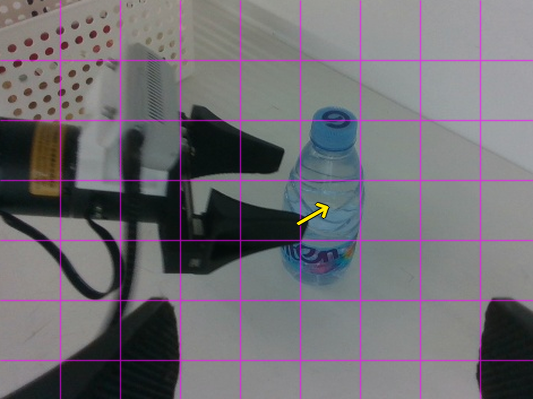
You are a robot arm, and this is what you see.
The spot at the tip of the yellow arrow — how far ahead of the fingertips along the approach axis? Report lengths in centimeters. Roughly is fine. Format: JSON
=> {"result_cm": 24}
